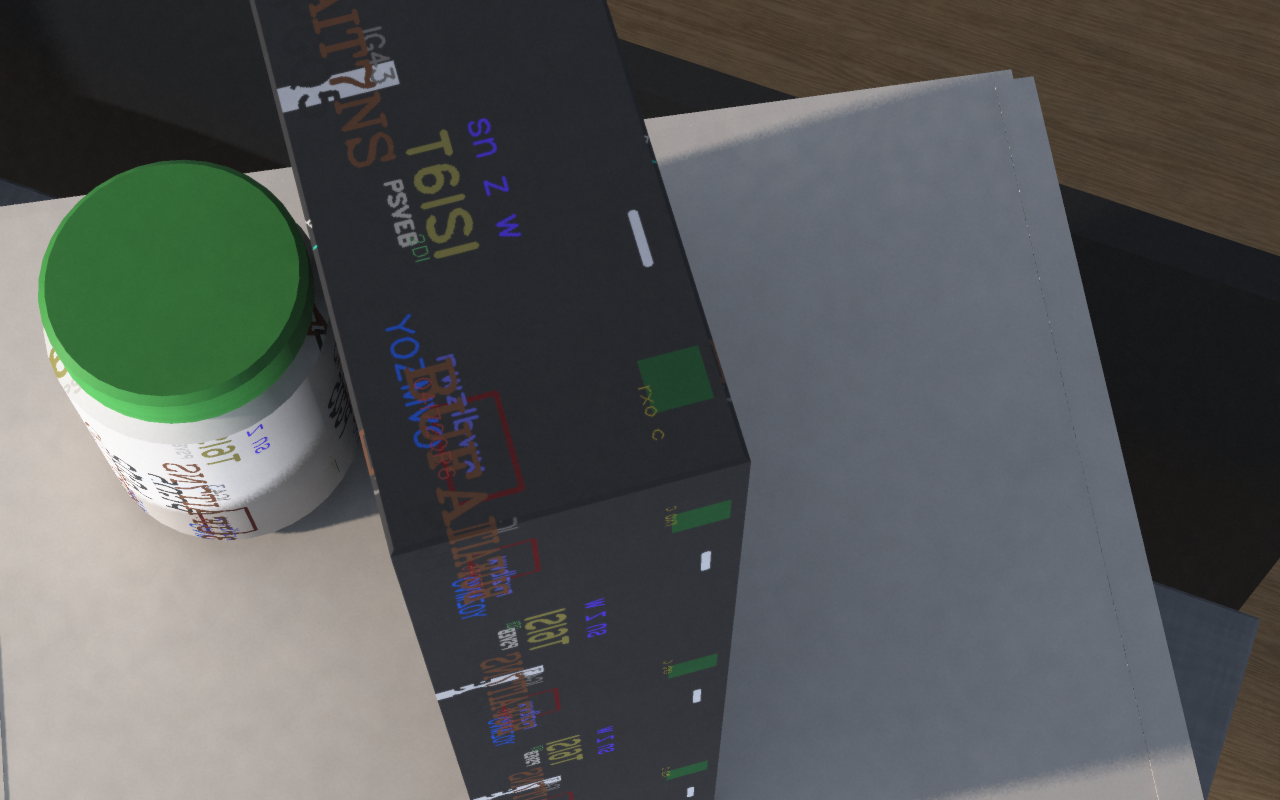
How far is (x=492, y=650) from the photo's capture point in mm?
434

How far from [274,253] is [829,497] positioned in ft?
0.571

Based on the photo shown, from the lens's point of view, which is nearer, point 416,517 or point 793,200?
point 416,517

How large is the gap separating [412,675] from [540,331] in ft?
0.943

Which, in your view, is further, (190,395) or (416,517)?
(190,395)

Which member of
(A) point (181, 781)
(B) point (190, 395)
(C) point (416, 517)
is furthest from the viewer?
(A) point (181, 781)

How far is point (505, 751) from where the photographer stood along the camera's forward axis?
504 millimetres

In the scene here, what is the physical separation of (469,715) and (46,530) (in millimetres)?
241

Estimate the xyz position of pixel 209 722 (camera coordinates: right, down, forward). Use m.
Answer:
(-0.114, 0.086, 0.652)

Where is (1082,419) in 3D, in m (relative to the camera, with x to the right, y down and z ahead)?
(0.123, 0.005, 0.681)

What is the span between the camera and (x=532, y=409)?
1.248 ft

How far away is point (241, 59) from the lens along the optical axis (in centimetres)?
115.6

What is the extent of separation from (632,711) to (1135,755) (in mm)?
198

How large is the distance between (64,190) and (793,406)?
82.4cm

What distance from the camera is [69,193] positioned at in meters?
1.410

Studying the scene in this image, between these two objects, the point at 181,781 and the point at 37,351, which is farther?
the point at 37,351

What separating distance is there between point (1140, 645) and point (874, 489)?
0.083 metres

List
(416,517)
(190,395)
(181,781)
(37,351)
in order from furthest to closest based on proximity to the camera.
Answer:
(37,351)
(181,781)
(190,395)
(416,517)

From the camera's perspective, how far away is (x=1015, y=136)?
2.340ft

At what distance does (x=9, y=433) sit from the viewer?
0.682m

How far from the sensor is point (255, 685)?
0.655m

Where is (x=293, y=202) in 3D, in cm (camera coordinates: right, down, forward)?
(-10.0, -5.7, 70.7)

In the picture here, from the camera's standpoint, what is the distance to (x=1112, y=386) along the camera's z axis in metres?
1.130
